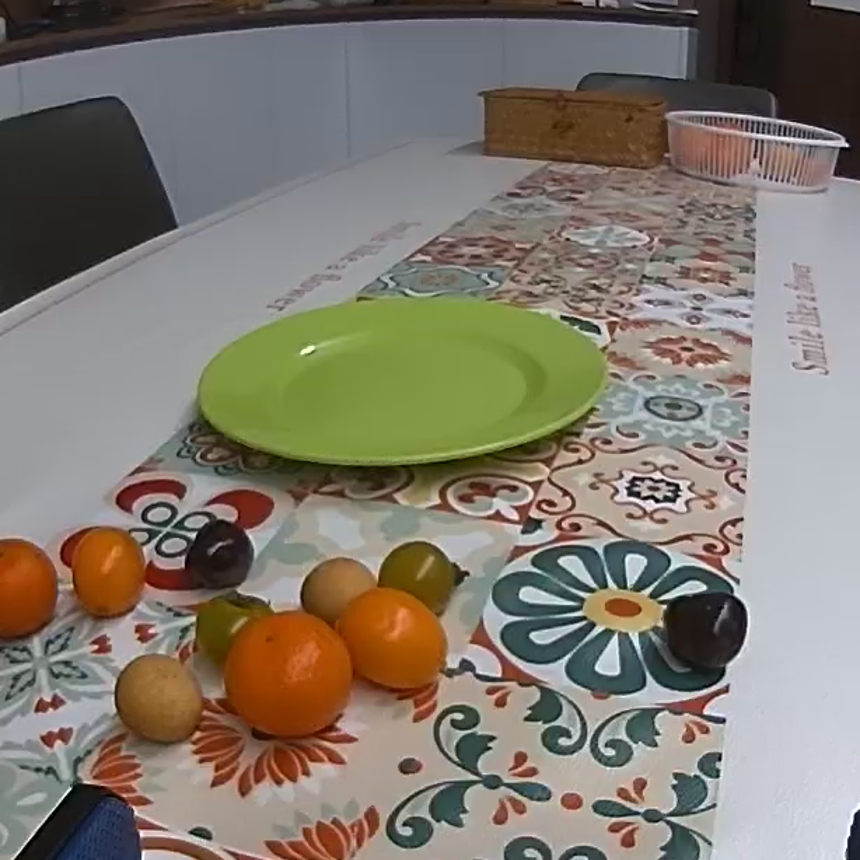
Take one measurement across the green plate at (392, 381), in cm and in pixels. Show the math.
Actual size ≈ 21.6 cm
Edge pixels: (199, 386), (603, 375)
Apparent size = sqrt((603 - 199)^2 + (386 - 375)^2) = 404 px
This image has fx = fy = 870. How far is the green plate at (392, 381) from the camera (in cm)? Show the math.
Distance from the camera = focal length * actual size / apparent size = 870 * 21.6 / 404 = 46.5 cm
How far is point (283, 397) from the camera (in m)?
0.46
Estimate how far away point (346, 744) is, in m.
0.26
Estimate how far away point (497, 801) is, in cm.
24.4
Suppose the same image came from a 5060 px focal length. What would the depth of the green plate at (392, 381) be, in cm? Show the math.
Distance from the camera = focal length * actual size / apparent size = 5060 * 21.6 / 404 = 270.5 cm
